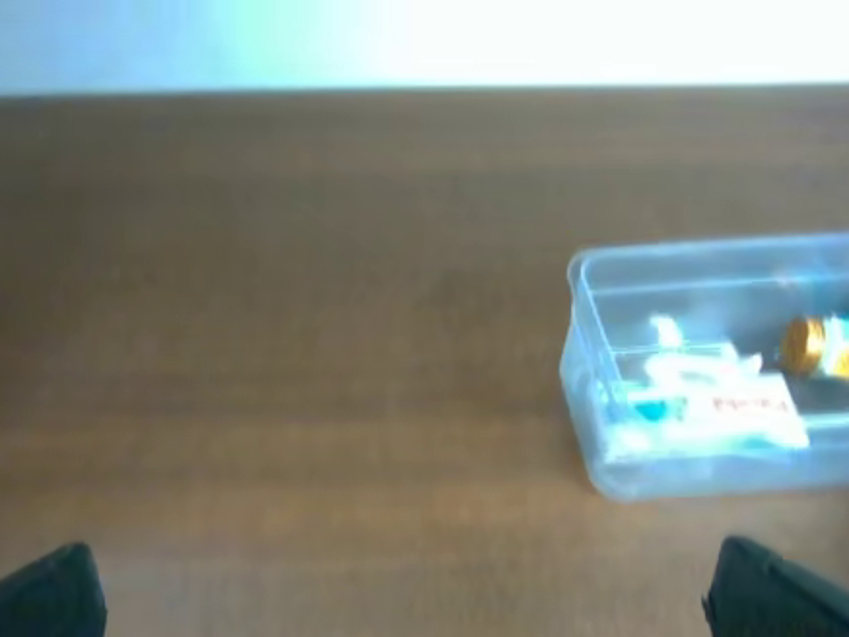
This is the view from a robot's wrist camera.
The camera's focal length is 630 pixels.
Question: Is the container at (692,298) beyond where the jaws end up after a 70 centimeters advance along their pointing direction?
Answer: No

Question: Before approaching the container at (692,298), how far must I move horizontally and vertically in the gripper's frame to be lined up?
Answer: Right: 19 centimeters and down: 8 centimeters

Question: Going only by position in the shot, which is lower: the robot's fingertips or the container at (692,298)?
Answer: The robot's fingertips

